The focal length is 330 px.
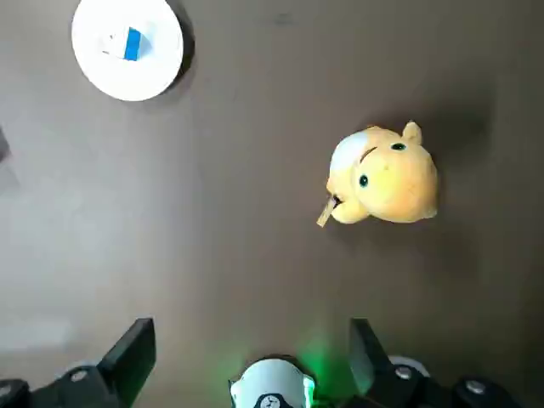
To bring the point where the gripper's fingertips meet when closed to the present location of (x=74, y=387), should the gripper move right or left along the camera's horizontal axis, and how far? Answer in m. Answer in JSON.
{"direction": "left", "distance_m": 0.046}

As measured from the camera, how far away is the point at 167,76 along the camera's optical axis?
56.0 cm

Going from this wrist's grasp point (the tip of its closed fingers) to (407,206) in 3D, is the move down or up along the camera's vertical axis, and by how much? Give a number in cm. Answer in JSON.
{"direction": "up", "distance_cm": 5.3}

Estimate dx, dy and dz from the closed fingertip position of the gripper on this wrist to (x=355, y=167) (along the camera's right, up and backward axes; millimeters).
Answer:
(123, 108, -301)

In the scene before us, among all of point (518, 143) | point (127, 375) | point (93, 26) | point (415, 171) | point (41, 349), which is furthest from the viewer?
point (41, 349)

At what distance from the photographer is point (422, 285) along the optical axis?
0.687 metres

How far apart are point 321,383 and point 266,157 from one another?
1.737 ft

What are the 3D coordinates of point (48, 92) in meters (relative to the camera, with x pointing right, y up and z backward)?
(-0.402, 0.202, -0.582)

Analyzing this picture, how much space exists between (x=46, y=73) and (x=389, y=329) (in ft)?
2.743

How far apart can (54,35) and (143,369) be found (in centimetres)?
64.6

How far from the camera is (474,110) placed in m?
0.597

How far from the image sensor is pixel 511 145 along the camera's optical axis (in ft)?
2.015

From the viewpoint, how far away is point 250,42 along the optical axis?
56.4cm

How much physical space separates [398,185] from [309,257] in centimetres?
31.1

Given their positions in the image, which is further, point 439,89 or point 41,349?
point 41,349

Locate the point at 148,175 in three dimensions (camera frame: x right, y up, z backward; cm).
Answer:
(-23.6, 5.7, -62.2)

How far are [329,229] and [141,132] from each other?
0.401 metres

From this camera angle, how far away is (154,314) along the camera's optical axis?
0.698 m

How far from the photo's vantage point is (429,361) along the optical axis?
2.417ft

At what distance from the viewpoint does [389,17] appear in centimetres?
55.6

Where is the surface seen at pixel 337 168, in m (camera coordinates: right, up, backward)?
(0.105, 0.060, -0.534)

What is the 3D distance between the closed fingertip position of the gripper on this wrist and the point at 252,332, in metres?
0.600

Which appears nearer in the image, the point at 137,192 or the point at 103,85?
the point at 103,85

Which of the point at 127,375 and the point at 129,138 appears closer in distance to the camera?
the point at 127,375

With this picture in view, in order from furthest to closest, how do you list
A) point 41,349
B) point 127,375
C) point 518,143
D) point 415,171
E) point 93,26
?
1. point 41,349
2. point 518,143
3. point 93,26
4. point 415,171
5. point 127,375

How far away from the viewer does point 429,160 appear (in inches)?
16.13

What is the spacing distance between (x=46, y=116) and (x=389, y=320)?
0.789 meters
